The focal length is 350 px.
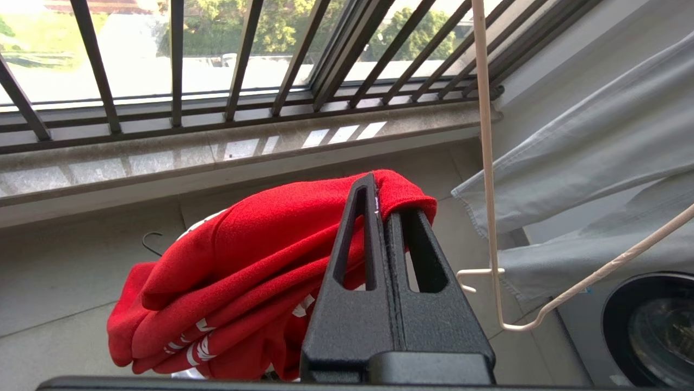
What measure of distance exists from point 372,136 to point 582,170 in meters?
0.629

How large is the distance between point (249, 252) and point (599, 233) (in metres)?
0.892

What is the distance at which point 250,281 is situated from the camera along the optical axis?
5.12 inches

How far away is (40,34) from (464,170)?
1.596 m

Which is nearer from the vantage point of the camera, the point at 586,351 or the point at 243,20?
the point at 243,20

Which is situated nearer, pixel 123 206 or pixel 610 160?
pixel 610 160

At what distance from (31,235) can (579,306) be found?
1.999 m

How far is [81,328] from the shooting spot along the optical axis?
951mm

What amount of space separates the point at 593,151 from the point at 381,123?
0.656 meters

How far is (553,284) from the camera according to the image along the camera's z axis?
0.873m

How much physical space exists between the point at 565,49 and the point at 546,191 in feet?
2.123

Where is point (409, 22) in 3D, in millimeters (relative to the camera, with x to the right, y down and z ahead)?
(148, -412, 851)

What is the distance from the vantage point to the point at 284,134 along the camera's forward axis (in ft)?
3.536

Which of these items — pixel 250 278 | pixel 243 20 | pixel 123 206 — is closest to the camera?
pixel 250 278

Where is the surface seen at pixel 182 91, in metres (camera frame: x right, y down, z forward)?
(-0.400, -0.251, 0.864)

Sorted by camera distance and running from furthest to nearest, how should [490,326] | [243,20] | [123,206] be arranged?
1. [490,326]
2. [123,206]
3. [243,20]

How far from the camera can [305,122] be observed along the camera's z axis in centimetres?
111.7

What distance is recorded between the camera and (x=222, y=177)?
41.88 inches

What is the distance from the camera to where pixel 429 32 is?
0.980 m

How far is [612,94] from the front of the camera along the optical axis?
711 mm

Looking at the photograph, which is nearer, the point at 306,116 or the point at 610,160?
the point at 610,160

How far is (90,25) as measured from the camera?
57.9 centimetres

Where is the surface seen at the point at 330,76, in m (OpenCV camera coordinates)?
(-0.046, -0.324, 0.978)
